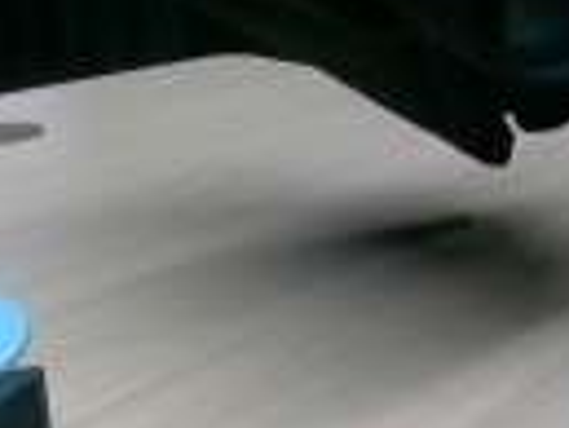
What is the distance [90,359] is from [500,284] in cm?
15.0

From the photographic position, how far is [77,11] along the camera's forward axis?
7.912ft

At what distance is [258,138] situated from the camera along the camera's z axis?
55.2 cm

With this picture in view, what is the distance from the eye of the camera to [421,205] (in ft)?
1.447

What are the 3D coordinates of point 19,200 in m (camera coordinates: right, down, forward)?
(-0.119, -0.004, 0.469)

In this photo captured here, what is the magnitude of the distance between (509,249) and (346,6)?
0.125 metres

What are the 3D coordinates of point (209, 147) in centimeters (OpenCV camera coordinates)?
(-3.8, -3.4, 54.3)

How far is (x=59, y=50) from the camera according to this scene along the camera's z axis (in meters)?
2.418

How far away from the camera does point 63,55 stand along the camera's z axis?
7.949 ft

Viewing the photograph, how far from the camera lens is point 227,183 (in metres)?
0.483

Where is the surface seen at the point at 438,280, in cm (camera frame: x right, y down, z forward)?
(6.0, 2.5, 36.3)

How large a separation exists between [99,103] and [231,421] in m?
0.399

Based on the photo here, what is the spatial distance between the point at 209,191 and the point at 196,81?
0.232m

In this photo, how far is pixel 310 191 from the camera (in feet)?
1.523

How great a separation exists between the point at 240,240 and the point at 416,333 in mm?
113

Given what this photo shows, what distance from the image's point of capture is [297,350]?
0.316 metres

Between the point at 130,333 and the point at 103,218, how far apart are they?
0.394ft

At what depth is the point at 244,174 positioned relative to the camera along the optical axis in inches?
19.55
